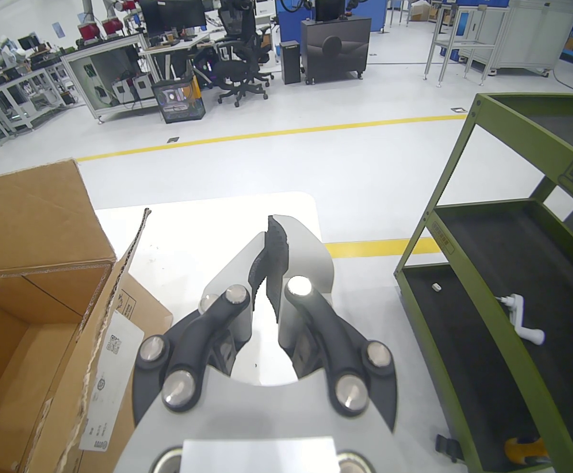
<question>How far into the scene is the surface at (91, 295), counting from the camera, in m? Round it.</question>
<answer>0.31</answer>
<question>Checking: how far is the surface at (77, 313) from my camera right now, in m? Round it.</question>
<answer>0.35</answer>
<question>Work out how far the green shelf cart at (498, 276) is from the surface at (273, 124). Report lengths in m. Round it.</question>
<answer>2.28</answer>
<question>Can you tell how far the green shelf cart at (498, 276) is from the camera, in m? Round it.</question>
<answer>0.59</answer>
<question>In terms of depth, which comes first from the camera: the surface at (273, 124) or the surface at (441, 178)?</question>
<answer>surface at (441, 178)</answer>
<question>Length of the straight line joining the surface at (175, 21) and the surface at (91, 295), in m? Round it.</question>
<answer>3.65</answer>
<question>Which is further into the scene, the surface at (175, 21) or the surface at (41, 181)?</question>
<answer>surface at (175, 21)</answer>
